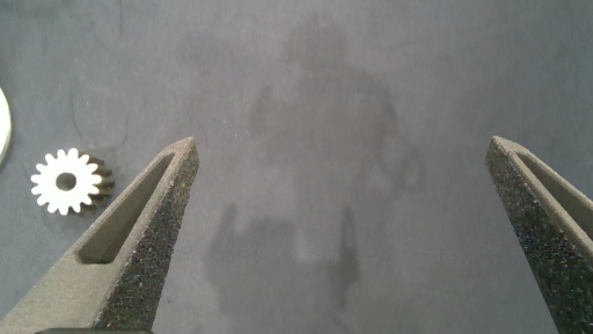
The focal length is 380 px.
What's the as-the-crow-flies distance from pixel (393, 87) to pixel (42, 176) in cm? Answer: 30.9
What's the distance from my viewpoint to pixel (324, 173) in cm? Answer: 34.4
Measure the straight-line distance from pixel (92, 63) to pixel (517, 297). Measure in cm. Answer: 44.6
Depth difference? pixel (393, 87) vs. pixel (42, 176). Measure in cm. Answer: 6.2
